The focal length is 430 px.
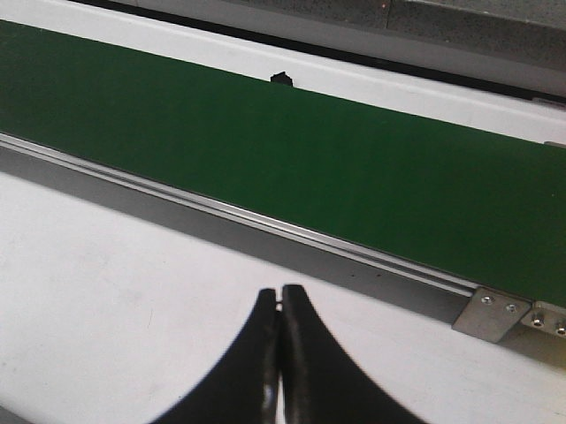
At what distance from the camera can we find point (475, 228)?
31.5cm

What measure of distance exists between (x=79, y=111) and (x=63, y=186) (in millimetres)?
83

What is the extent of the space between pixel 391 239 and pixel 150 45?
449mm

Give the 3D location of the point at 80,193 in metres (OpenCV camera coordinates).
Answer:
(-0.199, -0.008, 0.439)

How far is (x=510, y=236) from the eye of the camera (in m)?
0.31

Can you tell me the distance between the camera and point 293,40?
568 millimetres

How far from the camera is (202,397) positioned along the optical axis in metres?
0.07

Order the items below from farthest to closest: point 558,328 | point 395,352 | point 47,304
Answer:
point 47,304, point 395,352, point 558,328

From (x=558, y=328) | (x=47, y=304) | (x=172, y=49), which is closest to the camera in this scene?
(x=558, y=328)

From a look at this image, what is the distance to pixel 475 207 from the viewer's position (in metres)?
0.33

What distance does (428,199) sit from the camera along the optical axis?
33.2 centimetres

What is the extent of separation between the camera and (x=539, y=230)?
313mm

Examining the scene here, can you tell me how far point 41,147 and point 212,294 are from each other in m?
0.20

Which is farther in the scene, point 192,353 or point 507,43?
point 507,43

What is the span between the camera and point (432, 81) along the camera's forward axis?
522 millimetres

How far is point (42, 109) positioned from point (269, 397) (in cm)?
43.1

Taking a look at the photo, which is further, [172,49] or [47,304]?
[172,49]

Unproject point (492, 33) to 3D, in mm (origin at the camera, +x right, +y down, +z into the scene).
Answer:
(215, -171, 446)

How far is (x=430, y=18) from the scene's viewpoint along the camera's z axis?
0.46m

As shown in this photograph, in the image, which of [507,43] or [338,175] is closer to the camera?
[338,175]

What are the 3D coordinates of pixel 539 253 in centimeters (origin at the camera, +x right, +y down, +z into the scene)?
(17.7, 3.6, 30.1)

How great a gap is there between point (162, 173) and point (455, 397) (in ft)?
0.91

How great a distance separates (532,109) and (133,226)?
17.43 inches
